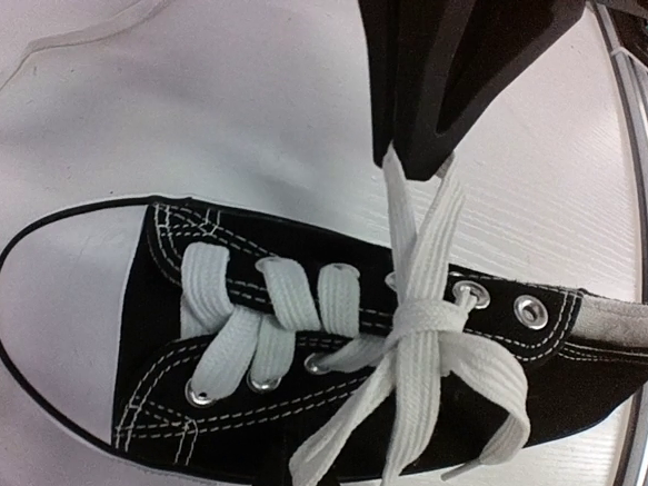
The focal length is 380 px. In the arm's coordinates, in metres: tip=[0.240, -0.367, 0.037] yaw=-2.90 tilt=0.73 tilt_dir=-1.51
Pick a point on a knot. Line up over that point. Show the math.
Knot: pixel (418, 316)
Going straight down, the gripper lands at: (285, 429)
Gap right in the picture ≈ 0.021 m
Gap up in the picture ≈ 0.034 m
Picture right, in the arm's axes = (cos(yaw), sin(yaw)) = (cos(-2.90), sin(-2.90)) = (-0.971, -0.239)
Picture up, in the arm's axes = (-sin(yaw), cos(yaw)) = (0.239, -0.971)
Move = gap right * picture right + gap up * picture up = 0.021 * (-0.971, -0.239) + 0.034 * (0.239, -0.971) = (-0.012, -0.038) m
Target = tip + move = (0.240, -0.367) + (-0.012, -0.038) = (0.228, -0.405) m
Distance to move = sqrt((-0.012)^2 + (-0.038)^2) = 0.040 m
Lined up before the move (within 0.02 m)? 0.040 >= 0.02, so no
